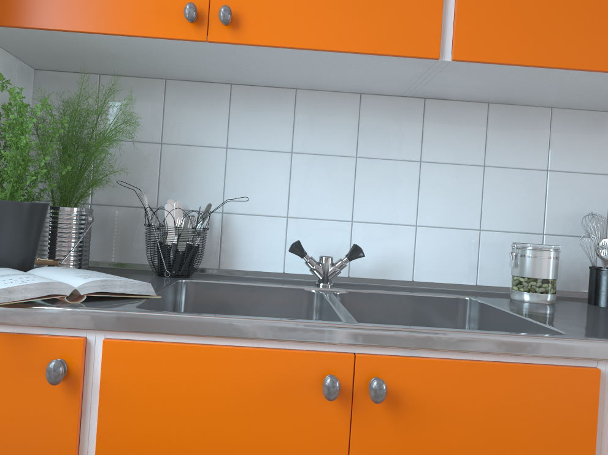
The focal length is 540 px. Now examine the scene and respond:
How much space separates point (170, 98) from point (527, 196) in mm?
1071

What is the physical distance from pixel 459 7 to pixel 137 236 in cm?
102

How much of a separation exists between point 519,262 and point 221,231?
805 millimetres

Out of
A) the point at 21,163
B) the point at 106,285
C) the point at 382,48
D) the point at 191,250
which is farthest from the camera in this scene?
the point at 191,250

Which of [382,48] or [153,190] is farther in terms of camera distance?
[153,190]

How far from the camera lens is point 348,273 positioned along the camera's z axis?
1.57 metres

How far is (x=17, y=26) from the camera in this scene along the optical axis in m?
1.16

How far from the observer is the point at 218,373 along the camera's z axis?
0.88m

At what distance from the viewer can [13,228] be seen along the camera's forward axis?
1.06m

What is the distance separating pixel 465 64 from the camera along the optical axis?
125cm

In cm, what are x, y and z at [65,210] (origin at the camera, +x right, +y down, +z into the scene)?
(-59, -4, 132)

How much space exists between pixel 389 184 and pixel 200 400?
2.97 feet

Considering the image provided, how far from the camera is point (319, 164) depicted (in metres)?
1.56

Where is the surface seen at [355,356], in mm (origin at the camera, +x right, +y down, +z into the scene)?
(85, 213, 901)

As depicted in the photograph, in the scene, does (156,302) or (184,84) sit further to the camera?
(184,84)

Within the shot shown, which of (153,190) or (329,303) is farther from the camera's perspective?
(153,190)

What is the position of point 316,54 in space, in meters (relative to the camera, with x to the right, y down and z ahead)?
(0.03, -0.40, 1.24)

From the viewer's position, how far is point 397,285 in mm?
1571

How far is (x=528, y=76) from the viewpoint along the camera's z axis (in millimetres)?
1311

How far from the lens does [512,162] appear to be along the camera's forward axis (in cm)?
160

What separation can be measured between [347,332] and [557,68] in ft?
2.64

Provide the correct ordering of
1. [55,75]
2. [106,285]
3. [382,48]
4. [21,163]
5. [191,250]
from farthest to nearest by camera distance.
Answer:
[55,75] > [191,250] > [382,48] > [21,163] > [106,285]

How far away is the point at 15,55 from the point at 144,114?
13.9 inches
